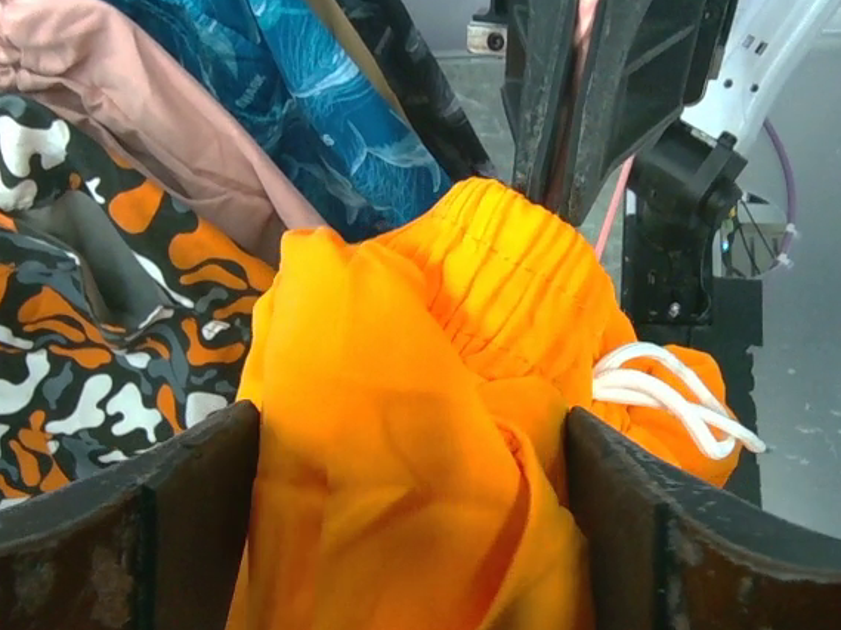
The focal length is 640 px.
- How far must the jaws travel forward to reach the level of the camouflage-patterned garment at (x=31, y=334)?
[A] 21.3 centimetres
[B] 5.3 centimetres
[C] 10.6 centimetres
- [A] 21.3 centimetres
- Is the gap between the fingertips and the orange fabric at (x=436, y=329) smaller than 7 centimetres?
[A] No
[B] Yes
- [B] Yes
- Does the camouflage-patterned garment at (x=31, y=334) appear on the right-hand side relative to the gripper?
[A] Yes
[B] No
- [B] No
